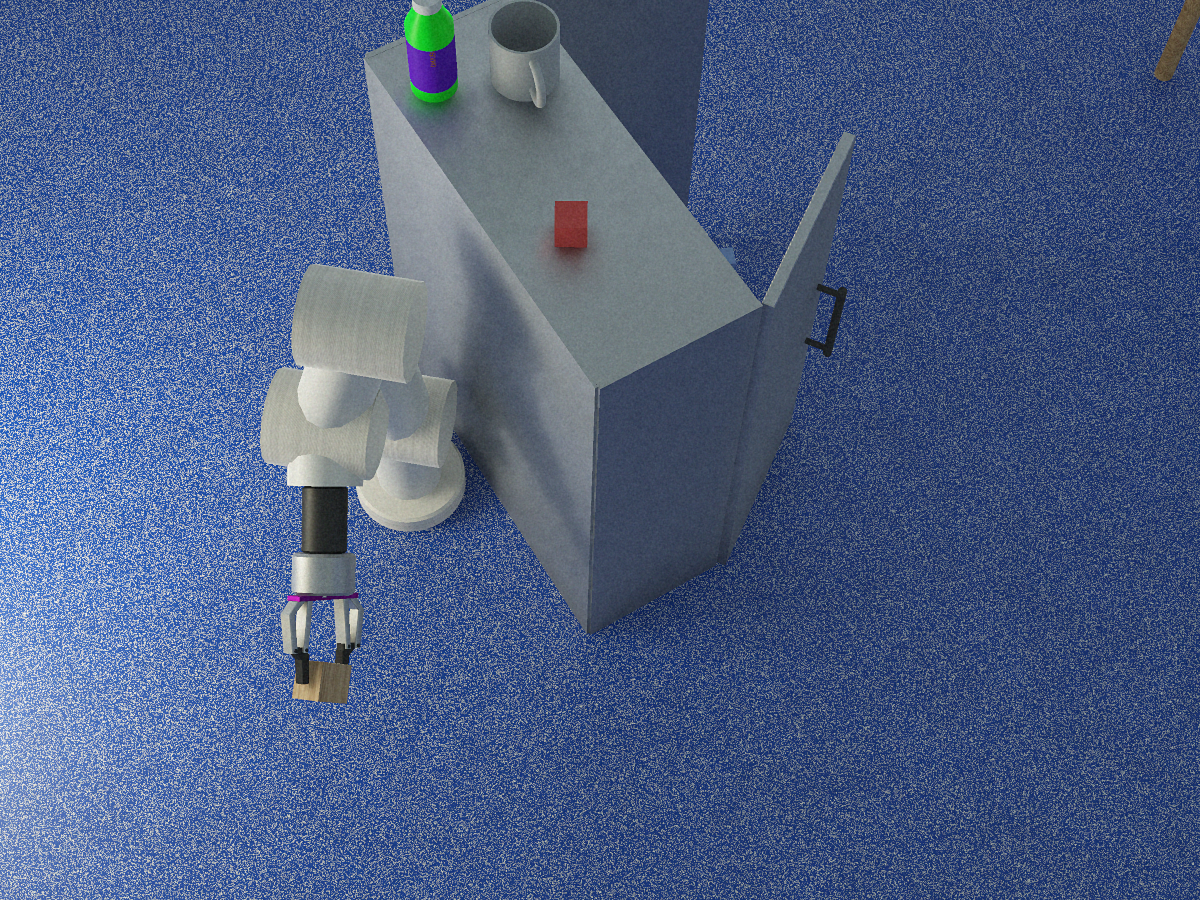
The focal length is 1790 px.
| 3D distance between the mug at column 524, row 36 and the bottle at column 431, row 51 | 0.13 m |
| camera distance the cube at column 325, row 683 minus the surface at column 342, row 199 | -0.61 m |
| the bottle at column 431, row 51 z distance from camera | 1.83 m |
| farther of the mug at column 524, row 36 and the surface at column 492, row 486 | The surface at column 492, row 486 |
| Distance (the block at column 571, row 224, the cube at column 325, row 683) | 0.59 m |
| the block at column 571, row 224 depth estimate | 1.79 m |
